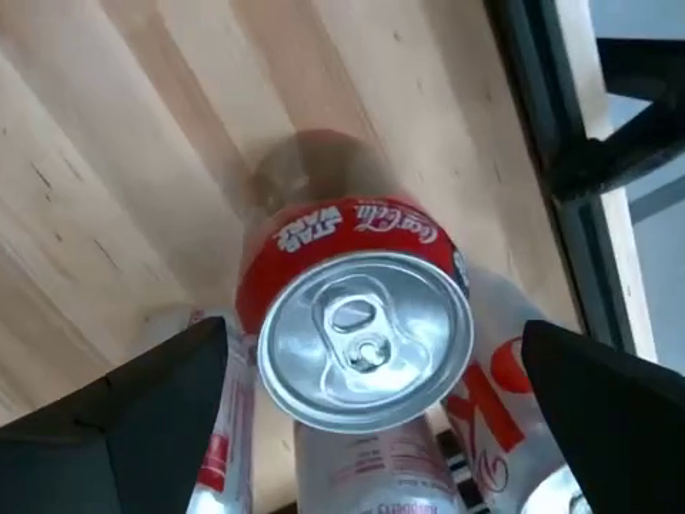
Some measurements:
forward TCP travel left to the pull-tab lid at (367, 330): 1.6 centimetres.
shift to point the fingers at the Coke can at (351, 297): Left: 0.8 centimetres; up: 0.2 centimetres.
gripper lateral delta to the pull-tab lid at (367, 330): Left: 0.4 centimetres.
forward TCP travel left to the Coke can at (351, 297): 1.5 centimetres.
